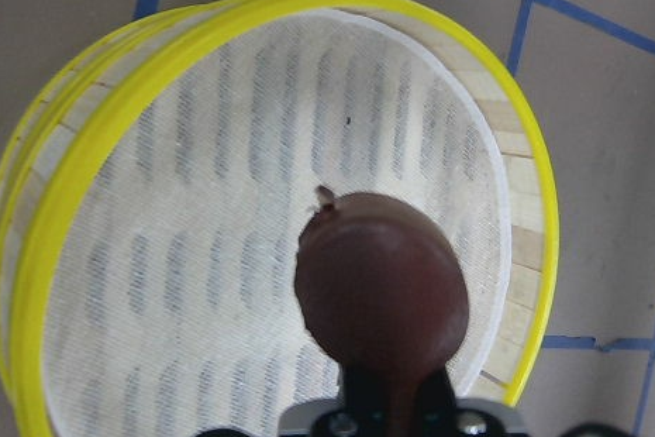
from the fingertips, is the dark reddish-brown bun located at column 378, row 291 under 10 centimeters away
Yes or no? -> Yes
